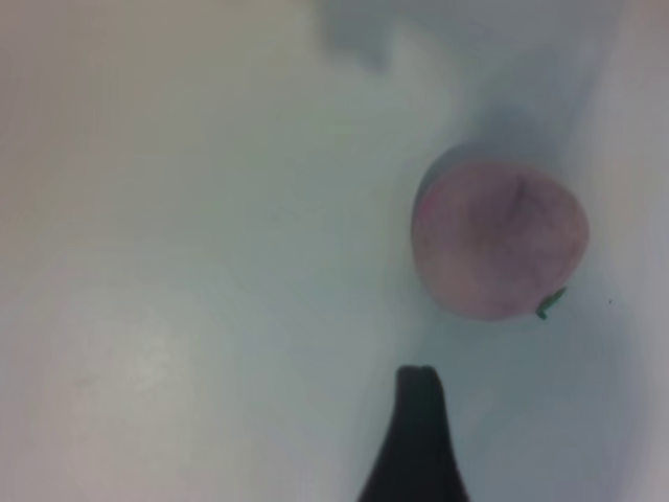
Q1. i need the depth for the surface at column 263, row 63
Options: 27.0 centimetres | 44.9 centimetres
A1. 27.0 centimetres

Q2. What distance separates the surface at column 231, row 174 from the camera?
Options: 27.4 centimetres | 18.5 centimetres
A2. 27.4 centimetres

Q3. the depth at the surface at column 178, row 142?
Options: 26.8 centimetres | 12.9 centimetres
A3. 26.8 centimetres

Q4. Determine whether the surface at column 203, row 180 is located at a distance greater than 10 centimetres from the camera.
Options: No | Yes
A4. Yes

